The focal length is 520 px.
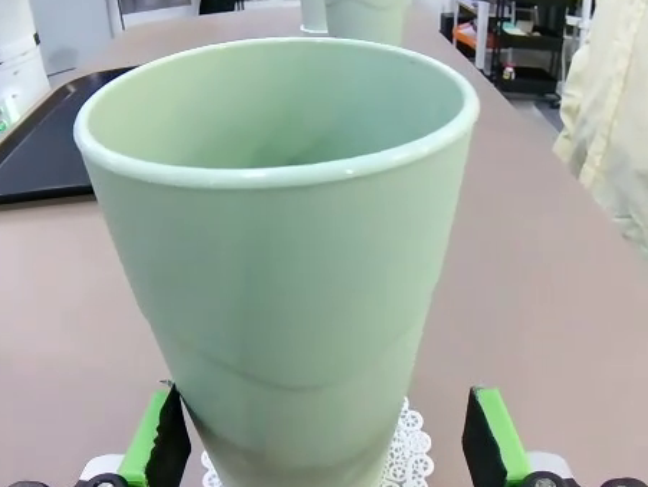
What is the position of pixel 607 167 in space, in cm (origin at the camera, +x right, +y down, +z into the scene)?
(34.9, -9.5, 56.9)

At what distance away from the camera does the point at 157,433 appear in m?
0.112

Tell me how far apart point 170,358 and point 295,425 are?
32 millimetres

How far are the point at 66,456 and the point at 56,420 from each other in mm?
23

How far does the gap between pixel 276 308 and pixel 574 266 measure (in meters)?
0.263

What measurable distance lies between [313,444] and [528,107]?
3.059m

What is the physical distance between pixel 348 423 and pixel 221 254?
6.0cm

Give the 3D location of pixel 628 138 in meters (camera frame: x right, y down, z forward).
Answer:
(0.359, -0.125, 0.531)

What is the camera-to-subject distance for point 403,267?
3.49 inches

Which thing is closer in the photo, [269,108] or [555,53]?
[269,108]

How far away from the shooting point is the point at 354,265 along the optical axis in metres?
0.082

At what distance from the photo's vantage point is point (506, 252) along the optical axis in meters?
0.309

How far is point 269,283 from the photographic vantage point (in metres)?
0.081

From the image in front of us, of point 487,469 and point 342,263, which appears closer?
point 342,263

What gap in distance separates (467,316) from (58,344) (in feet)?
0.741

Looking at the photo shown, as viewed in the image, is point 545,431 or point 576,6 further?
point 576,6

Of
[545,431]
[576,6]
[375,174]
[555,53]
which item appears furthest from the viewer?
[555,53]

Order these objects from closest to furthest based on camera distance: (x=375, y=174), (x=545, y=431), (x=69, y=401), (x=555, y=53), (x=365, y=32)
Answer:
(x=375, y=174) → (x=545, y=431) → (x=69, y=401) → (x=365, y=32) → (x=555, y=53)

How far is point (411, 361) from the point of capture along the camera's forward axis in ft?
0.394

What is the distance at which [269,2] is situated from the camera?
3.864 metres

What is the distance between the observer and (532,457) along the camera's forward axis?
10.4cm

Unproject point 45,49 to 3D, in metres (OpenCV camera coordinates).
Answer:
(-2.378, -1.678, 3.786)

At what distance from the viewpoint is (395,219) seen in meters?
0.079
